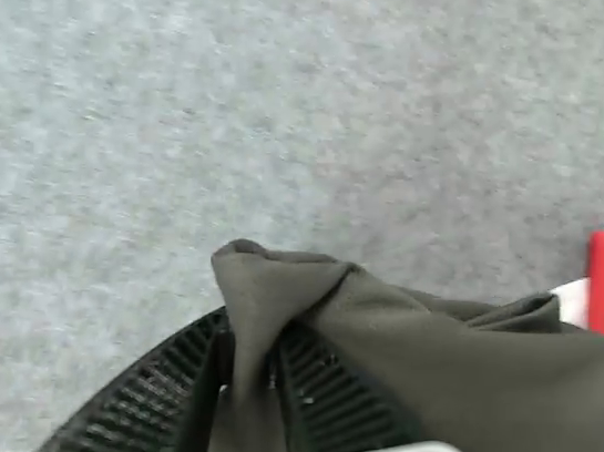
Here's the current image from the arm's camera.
distance from camera to the surface at [593, 265]	0.260 m
depth of the surface at [313, 211]	0.237 m
the surface at [90, 59] depth from viewpoint	0.219 m
the surface at [206, 287] depth value	0.224 m
depth of the surface at [16, 137]	0.209 m
